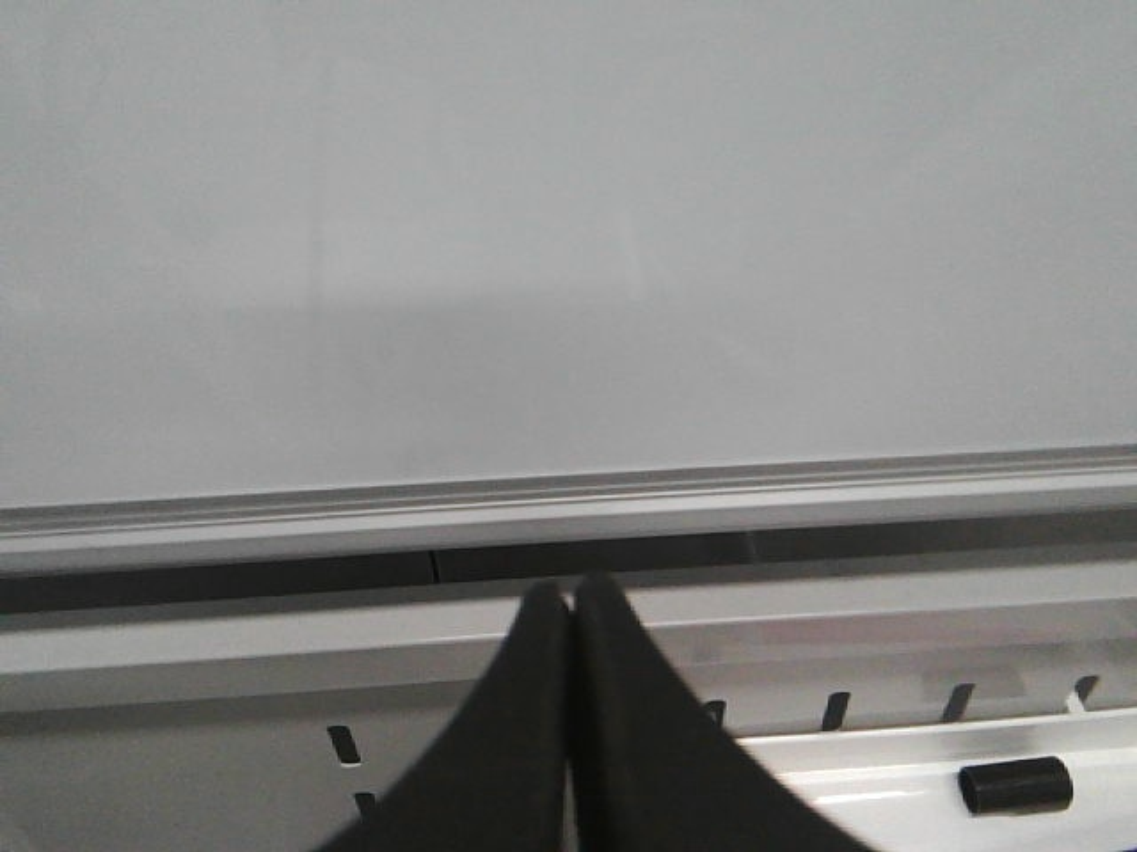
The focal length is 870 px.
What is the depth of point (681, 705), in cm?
8.1
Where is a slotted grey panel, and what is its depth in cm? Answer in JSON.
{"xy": [214, 744], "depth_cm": 29.3}
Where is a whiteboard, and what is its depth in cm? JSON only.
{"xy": [569, 231], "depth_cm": 24.0}
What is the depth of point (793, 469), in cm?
22.9
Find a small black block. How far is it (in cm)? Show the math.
Location: (1017, 781)
Edge pixels: (961, 795), (1072, 781)
Size in pixels = √((1072 - 961)² + (795 - 781)²) = 112 px
Real size ≈ 3.4 cm
Depth = focal length · real size / size in pixels = 870 · 3.4 / 112 = 26.4 cm
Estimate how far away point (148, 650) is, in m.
0.254
